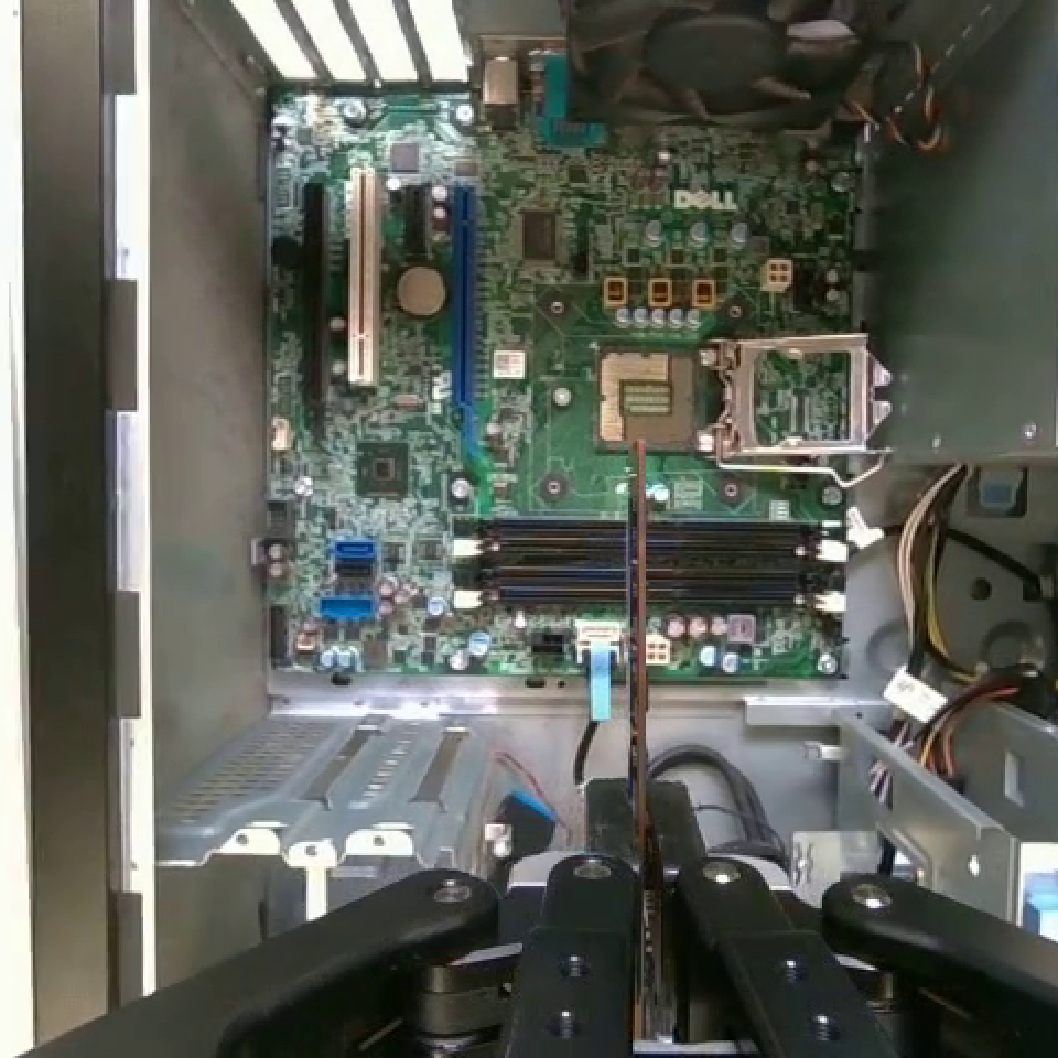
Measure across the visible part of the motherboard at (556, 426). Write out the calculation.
Actual size ≈ 24.6 cm
Opposite edges: (556, 58), (556, 675)
Size in pixels = 675 - 58 = 617 px
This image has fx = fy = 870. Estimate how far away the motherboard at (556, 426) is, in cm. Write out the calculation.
Depth = focal length · actual size / size in pixels = 870 · 24.6 / 617 = 34.7 cm
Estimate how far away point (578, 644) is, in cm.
36.5
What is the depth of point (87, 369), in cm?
20.9
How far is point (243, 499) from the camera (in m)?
0.344
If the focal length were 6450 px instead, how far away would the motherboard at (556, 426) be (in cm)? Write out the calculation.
Depth = focal length · actual size / size in pixels = 6450 · 24.6 / 617 = 257.2 cm
